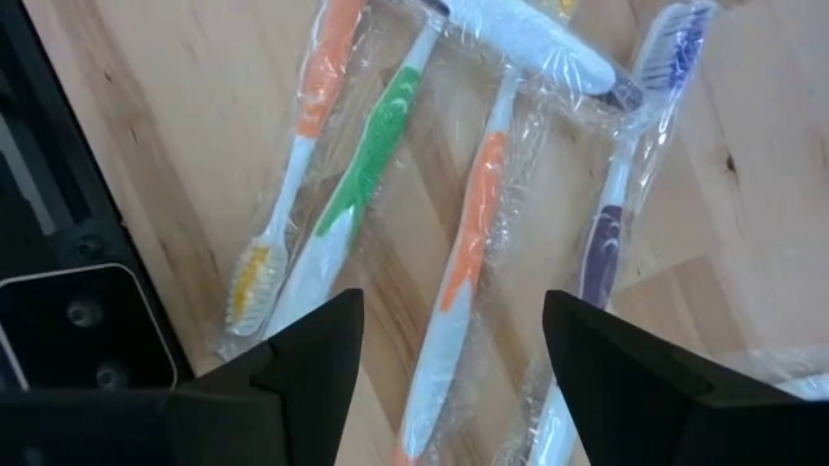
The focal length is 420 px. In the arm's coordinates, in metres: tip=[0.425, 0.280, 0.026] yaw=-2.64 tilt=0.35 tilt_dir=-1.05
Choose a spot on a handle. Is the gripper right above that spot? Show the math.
Handle: pixel (324, 75)
Where the gripper would land: (447, 289)
Gap right in the picture: about -0.041 m
Gap up in the picture: about 0.069 m
Picture right, in the arm's axes = (cos(yaw), sin(yaw)) = (cos(-2.64), sin(-2.64)) = (-0.877, -0.481)
Picture up, in the arm's axes = (-sin(yaw), cos(yaw)) = (0.481, -0.877)
Move = gap right * picture right + gap up * picture up = -0.041 * (-0.877, -0.481) + 0.069 * (0.481, -0.877) = (0.069, -0.041) m
Target = tip + move = (0.425, 0.280) + (0.069, -0.041) = (0.494, 0.239) m
Length of the move = sqrt(0.069^2 + (-0.041)^2) = 0.080 m
Lined up (within 0.02 m)? 0.080 >= 0.02, so no
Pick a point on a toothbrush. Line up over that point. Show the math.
Toothbrush: pixel (454, 304)
Where the gripper would land: (447, 289)
Gap right in the picture: about 0.002 m
Gap up in the picture: about -0.006 m
Picture right, in the arm's axes = (cos(yaw), sin(yaw)) = (cos(-2.64), sin(-2.64)) = (-0.877, -0.481)
Picture up, in the arm's axes = (-sin(yaw), cos(yaw)) = (0.481, -0.877)
Move = gap right * picture right + gap up * picture up = 0.002 * (-0.877, -0.481) + (-0.006) * (0.481, -0.877) = (-0.005, 0.004) m
Target = tip + move = (0.425, 0.280) + (-0.005, 0.004) = (0.420, 0.284) m
Length of the move = sqrt((-0.005)^2 + 0.004^2) = 0.006 m
Lined up already (within 0.02 m)? 0.006 < 0.02, so yes
